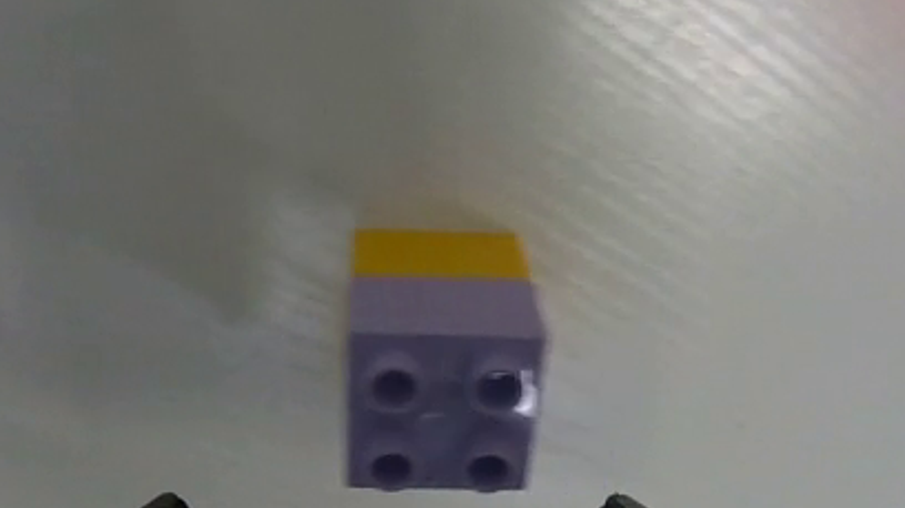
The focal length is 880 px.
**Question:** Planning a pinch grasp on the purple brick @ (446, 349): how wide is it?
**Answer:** About 3.0 centimeters.

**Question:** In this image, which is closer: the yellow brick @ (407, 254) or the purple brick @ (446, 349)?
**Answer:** The purple brick.

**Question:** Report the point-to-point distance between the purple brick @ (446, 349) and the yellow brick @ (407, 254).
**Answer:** About 2.8 centimeters.

